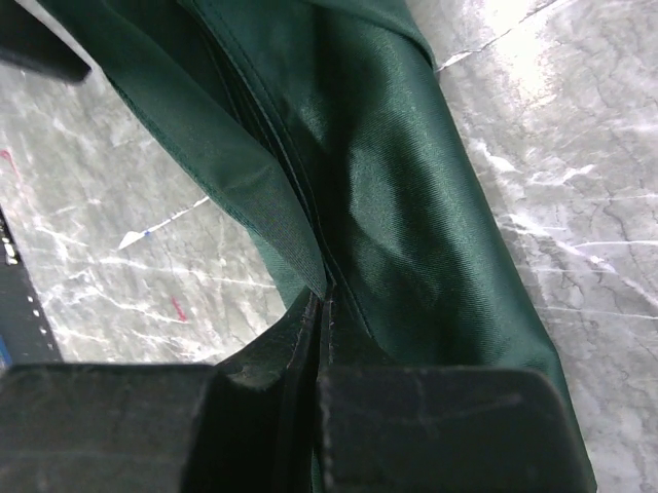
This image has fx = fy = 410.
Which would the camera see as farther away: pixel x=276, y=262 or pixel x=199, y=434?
pixel x=276, y=262
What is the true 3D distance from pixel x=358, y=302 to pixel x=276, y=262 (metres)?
0.042 m
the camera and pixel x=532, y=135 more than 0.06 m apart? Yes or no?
yes
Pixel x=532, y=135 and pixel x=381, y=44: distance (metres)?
0.061 m
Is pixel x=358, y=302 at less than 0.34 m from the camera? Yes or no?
yes
